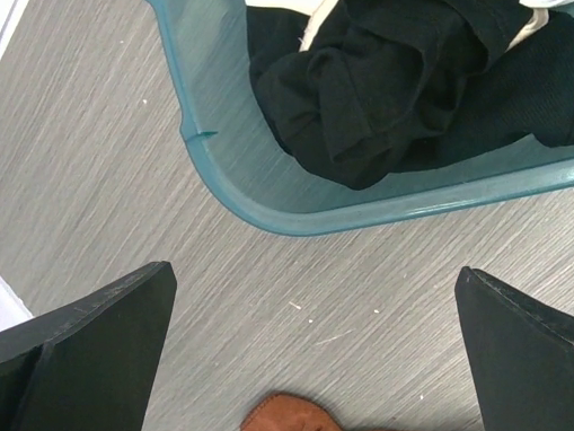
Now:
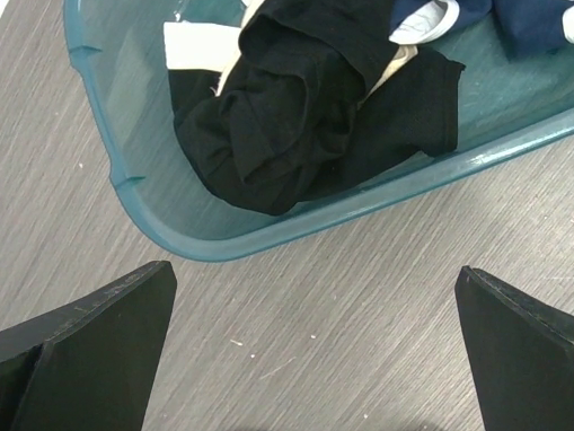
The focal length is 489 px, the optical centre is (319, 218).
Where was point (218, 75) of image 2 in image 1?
[304, 19]
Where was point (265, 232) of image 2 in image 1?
[345, 212]
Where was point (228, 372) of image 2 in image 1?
[283, 333]
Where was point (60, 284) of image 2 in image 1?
[119, 222]
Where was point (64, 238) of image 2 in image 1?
[125, 176]
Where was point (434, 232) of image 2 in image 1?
[527, 222]
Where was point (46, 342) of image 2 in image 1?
on the gripper
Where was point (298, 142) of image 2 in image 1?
[400, 121]
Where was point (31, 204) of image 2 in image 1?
[92, 137]
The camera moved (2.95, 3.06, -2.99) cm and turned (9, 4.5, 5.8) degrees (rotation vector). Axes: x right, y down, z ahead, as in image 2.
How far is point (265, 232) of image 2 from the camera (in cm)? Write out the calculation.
Match in image 1: (345, 212)
Lens distortion: small
Without the rotation = (345, 212) rotated by (-9, -4.5, -5.8) degrees = (310, 289)
Shift in y = 289 - 232 = 57 px
Pixels from centre = 289 - 218 = 71 px
Depth = (focal length * move down - pixels from centre * move ahead) / shift = (489 * 3.06 - 71 * (-2.99)) / 57 = (1496.34 - (-212.29)) / 57 = 1708.63 / 57 = 30.0 cm
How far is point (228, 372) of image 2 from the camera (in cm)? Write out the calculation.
Match in image 1: (283, 333)
Lens distortion: small
Without the rotation = (283, 333) rotated by (-9, -4.5, -5.8) degrees = (258, 424)
Shift in y = 424 - 372 = 52 px
Pixels from centre = 424 - 218 = 206 px
Depth = (focal length * move down - pixels from centre * move ahead) / shift = (489 * 3.06 - 206 * (-2.99)) / 52 = (1496.34 - (-615.94)) / 52 = 2112.28 / 52 = 40.6 cm
